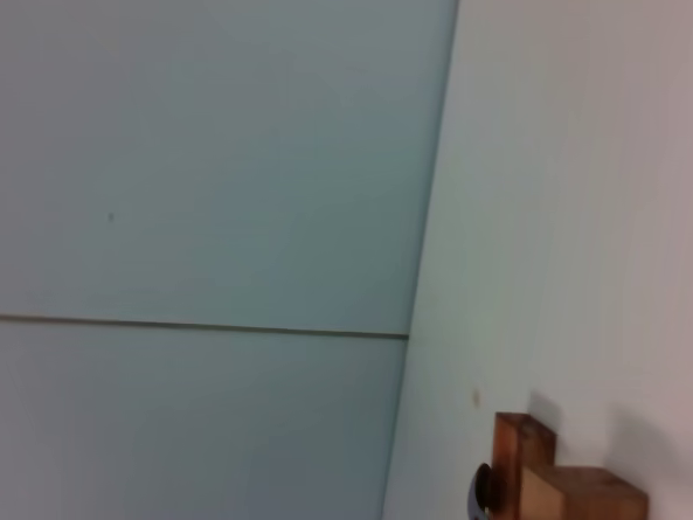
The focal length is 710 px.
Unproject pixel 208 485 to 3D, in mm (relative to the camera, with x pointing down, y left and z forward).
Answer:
(162, 99, 510)

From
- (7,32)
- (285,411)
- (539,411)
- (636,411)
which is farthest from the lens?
(285,411)

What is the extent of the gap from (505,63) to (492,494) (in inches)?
8.54

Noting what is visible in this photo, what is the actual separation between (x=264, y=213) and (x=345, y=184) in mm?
58

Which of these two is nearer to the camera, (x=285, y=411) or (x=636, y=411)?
(x=636, y=411)

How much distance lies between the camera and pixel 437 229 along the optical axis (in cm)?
46.9

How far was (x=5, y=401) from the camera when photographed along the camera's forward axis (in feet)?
1.568

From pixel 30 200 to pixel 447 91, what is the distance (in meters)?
0.279

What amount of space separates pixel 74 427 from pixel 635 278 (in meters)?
0.391

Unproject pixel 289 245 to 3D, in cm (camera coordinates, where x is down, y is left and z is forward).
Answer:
(-1.0, 3.9, 48.2)

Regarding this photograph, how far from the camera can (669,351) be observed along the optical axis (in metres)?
0.223

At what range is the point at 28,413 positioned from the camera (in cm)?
48.2

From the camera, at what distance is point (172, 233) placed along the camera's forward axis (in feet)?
1.543

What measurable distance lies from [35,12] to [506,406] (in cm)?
35.8

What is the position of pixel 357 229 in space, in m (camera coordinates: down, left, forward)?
(-0.021, -0.007, 0.487)

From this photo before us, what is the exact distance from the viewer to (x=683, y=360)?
0.216 meters

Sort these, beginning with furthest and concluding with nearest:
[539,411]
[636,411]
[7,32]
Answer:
[7,32]
[539,411]
[636,411]

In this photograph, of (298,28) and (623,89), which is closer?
(623,89)

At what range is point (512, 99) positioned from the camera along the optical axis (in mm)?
362

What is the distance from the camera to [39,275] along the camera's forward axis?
1.523 ft

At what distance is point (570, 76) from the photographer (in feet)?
0.986

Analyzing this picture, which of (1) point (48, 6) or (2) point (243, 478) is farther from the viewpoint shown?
(2) point (243, 478)

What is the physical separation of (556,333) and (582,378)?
0.028 metres
